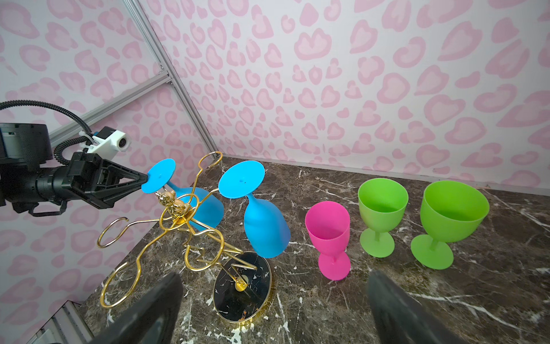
Q1. How much reach is still needed along the approach axis to get level with the thin blue disc near (x=241, y=179)? [metres]
A1. 0.198 m.

Q2. Give the along-axis distance from the fingertip plane to the pink cup near (x=327, y=216). [metres]
A2. 0.259 m.

Q3. Does the green cup near (x=382, y=195) lie closer than 0.3 m to the tips of the claw? Reply YES or NO.
A3. NO.

